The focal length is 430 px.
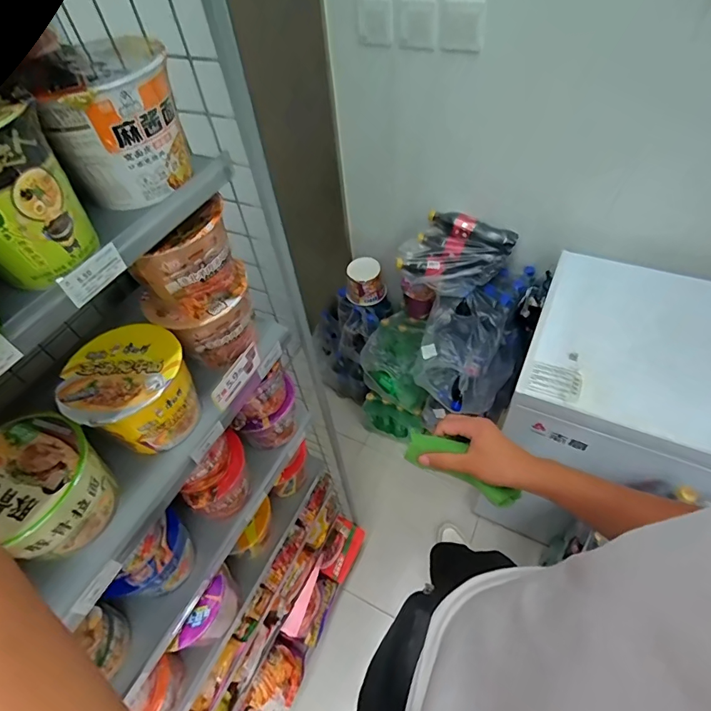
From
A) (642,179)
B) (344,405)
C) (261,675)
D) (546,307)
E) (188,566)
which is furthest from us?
(344,405)

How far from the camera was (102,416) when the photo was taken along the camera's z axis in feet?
1.45

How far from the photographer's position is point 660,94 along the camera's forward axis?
1.00 m

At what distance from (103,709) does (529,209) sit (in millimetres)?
1680

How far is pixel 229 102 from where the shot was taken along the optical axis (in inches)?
16.09

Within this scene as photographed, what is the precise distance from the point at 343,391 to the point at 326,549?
0.68m

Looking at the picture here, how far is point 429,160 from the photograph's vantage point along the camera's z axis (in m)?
1.38

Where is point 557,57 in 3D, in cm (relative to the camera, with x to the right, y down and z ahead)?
(45.7, -67.4, 97.1)

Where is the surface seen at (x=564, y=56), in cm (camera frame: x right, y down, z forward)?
(47.5, -68.0, 97.8)

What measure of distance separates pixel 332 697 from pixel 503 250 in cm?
139.6

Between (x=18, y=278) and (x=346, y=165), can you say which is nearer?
(x=18, y=278)

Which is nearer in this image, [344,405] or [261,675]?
[261,675]

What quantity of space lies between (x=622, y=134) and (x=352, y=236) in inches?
32.99

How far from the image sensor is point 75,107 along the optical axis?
323mm

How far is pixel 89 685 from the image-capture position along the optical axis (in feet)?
0.82

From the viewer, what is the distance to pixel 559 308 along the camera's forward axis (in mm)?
998

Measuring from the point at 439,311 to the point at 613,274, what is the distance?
16.93 inches

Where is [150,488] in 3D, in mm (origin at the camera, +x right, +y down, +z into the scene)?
(-269, 175, 567)

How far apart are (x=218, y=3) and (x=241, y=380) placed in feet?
1.23

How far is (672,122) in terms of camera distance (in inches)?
42.13

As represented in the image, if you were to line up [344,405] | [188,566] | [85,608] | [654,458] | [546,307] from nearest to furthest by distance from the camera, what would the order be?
[85,608] → [188,566] → [654,458] → [546,307] → [344,405]

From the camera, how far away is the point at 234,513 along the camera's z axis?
28.38 inches
